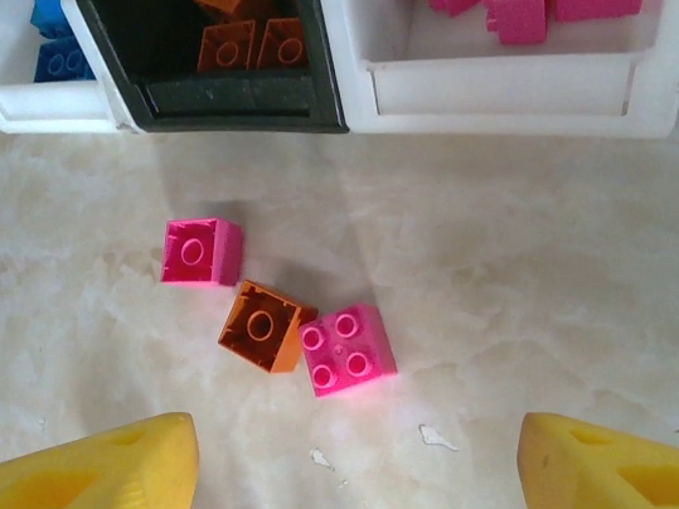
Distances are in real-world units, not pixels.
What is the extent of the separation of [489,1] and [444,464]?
185mm

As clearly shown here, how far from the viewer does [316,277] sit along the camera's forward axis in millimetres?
237

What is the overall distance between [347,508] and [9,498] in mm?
170

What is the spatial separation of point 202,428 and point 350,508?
8.4 cm

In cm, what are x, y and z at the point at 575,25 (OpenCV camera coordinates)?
(10.1, -9.8, 20.6)

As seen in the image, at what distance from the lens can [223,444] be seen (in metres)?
0.241

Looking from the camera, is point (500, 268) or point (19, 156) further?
point (19, 156)

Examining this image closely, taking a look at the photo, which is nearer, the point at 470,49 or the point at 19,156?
the point at 470,49

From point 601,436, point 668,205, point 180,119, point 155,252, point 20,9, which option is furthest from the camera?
point 20,9

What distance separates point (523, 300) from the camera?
198 mm

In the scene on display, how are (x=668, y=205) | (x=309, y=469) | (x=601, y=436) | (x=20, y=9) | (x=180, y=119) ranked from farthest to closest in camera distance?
1. (x=20, y=9)
2. (x=180, y=119)
3. (x=309, y=469)
4. (x=668, y=205)
5. (x=601, y=436)

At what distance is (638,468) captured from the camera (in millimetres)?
69

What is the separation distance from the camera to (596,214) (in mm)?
192

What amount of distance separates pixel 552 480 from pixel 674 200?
0.492ft

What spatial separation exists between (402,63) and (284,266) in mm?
110

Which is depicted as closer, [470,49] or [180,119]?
[470,49]

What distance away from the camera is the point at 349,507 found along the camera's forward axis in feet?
0.691

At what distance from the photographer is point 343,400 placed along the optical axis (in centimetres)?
22.0

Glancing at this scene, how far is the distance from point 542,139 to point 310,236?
0.373 ft

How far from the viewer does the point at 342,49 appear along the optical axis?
0.187 m

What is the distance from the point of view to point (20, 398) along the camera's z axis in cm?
30.2

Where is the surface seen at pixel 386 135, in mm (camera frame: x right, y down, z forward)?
(22, -57, 236)

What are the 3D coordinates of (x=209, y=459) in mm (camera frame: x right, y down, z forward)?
(-63, 99, 242)
